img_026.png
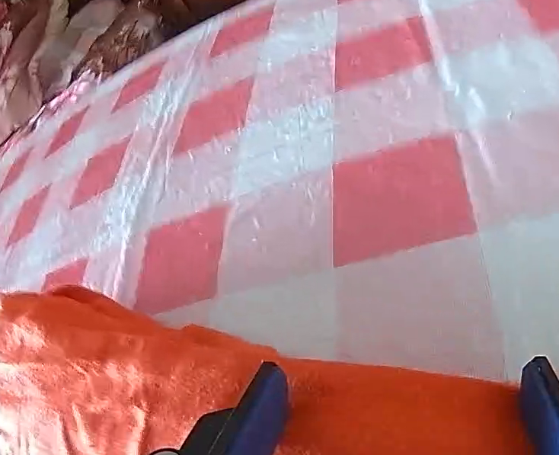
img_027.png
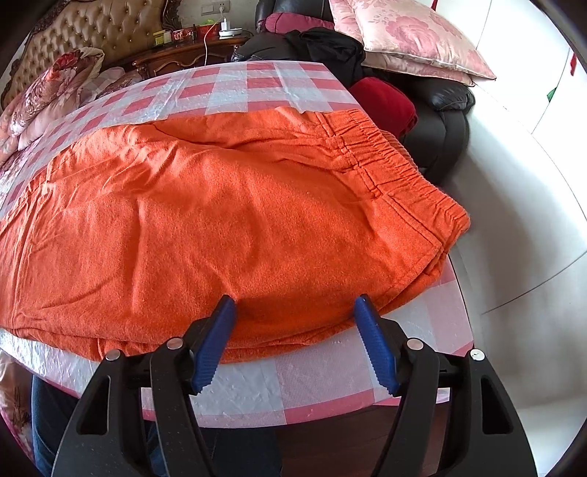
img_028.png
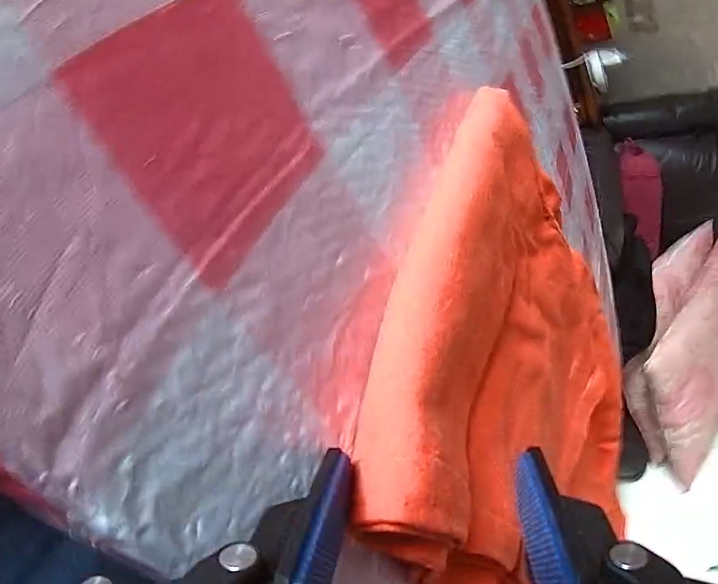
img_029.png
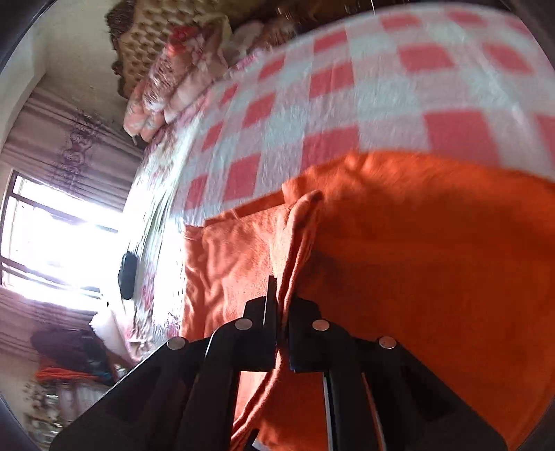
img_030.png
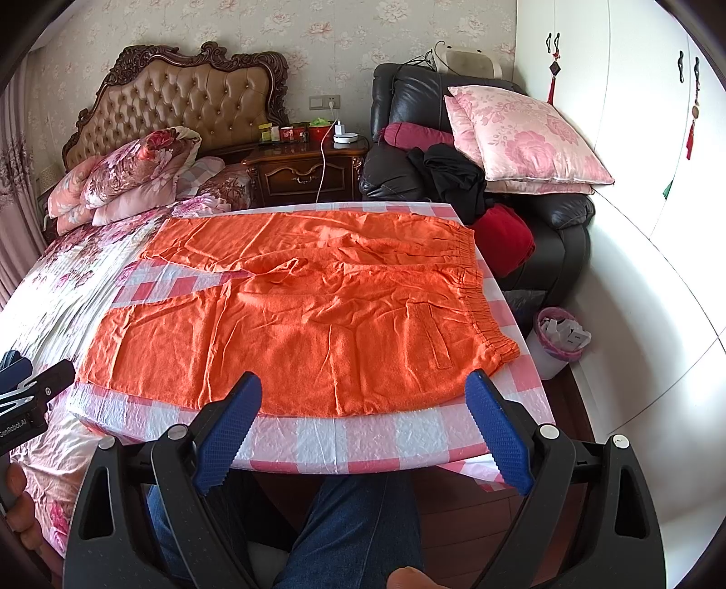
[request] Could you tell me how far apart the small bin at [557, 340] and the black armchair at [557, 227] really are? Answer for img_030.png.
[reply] 40.3 cm
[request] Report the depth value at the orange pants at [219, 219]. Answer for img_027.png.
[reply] 13.8 cm
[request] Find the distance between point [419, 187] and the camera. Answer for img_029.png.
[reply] 9.5 cm
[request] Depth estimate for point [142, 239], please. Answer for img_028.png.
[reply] 8.4 cm
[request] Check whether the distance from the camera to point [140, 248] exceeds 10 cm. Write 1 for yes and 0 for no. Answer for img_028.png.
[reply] 0
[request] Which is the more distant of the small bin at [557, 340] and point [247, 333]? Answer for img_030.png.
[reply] The small bin at [557, 340]
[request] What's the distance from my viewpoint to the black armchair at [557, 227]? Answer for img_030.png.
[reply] 80.0 cm
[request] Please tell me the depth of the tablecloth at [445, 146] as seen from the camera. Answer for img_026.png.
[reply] 18.4 cm
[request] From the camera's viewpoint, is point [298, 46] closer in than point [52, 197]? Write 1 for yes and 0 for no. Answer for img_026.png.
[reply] 1
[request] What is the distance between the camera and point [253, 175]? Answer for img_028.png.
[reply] 10.8 cm
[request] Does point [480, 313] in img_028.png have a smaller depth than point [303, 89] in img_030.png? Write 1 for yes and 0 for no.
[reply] 1
